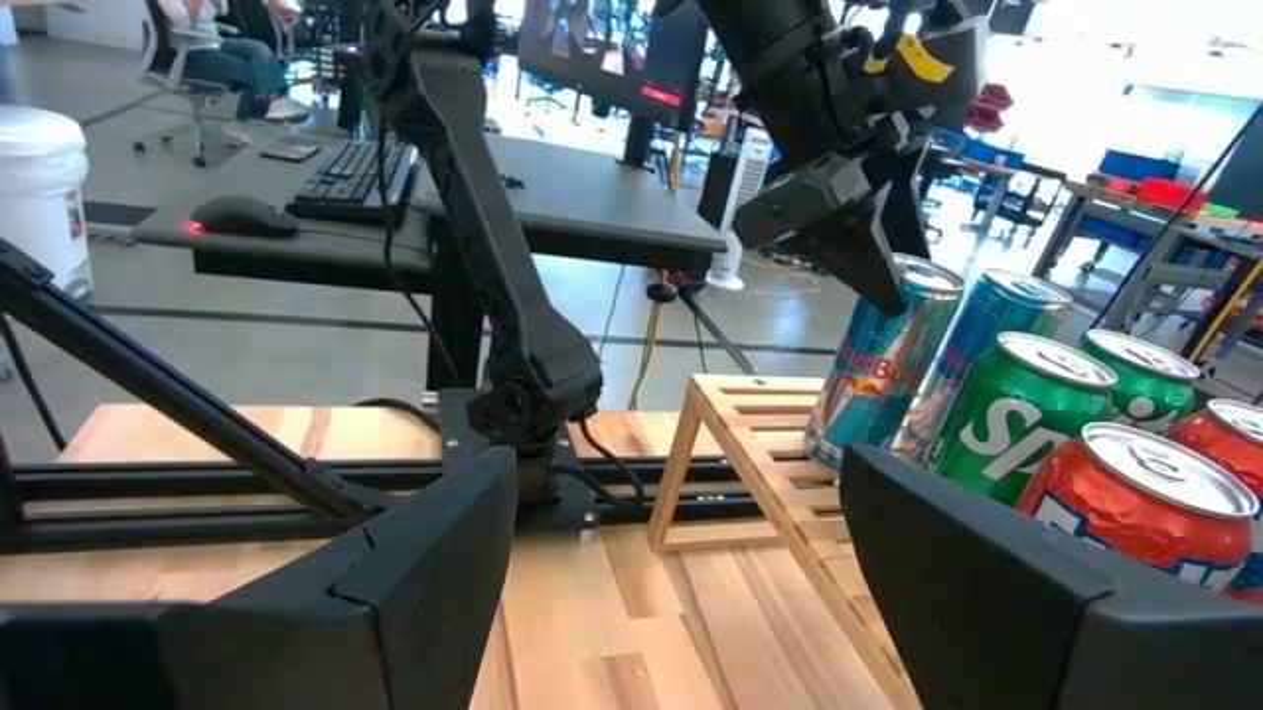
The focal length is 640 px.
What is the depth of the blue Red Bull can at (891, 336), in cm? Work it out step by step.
True span ~ 13.3 cm
Opposite edges: (829, 464), (927, 263)
Span in pixels = sqrt((927 - 829)**2 + (464 - 263)**2) = 224 px
Depth = focal length * true span / span in pixels = 640 * 13.3 / 224 = 38.0 cm
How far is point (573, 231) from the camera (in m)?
0.87
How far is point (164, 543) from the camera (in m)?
0.45
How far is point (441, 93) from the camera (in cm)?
46.4
